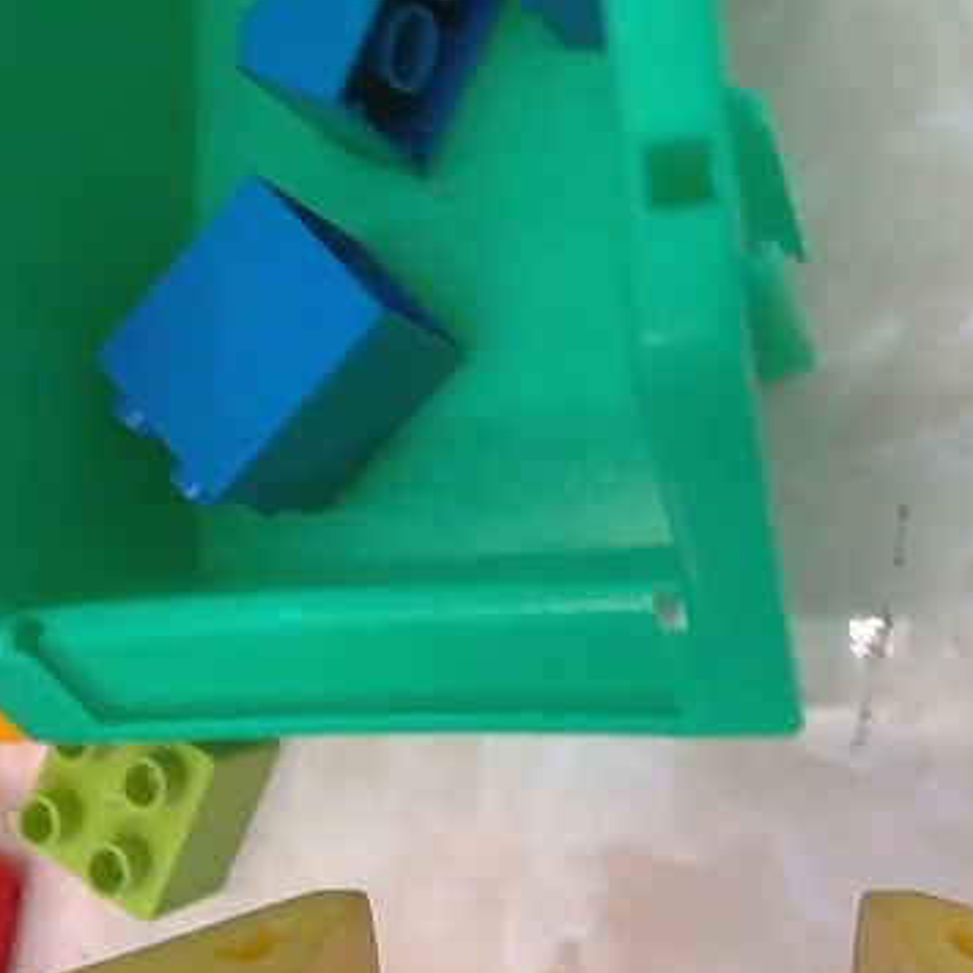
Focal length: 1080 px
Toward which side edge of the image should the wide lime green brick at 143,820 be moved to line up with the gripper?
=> right
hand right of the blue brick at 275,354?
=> yes
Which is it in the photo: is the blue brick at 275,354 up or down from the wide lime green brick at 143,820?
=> up
